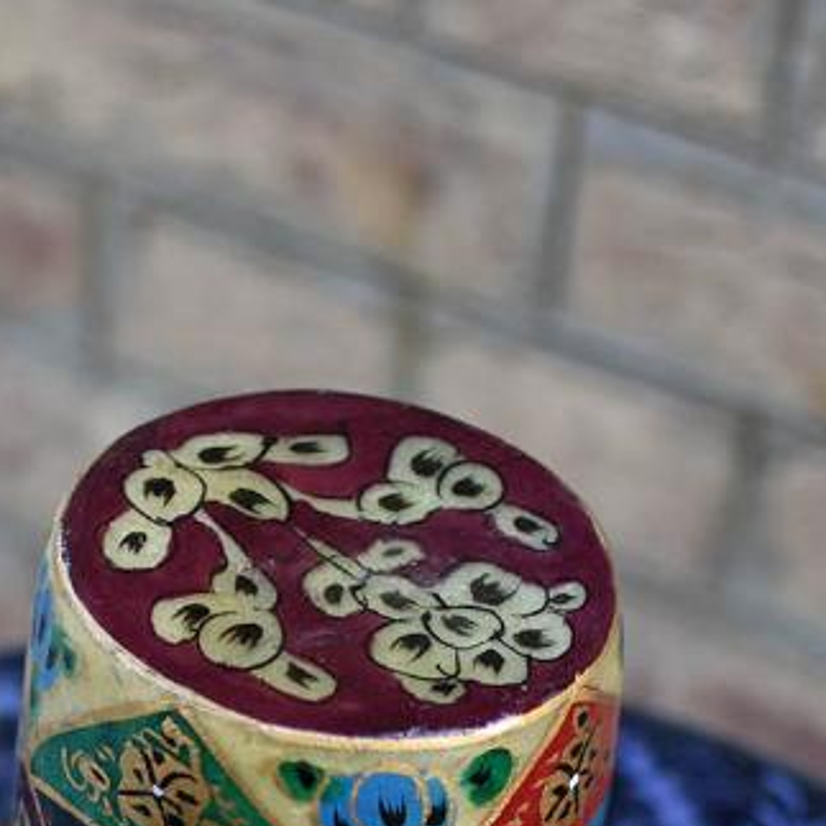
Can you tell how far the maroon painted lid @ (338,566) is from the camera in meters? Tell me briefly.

Roughly 0.847m.

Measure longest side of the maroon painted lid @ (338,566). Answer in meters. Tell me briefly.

Looks like 0.110m.

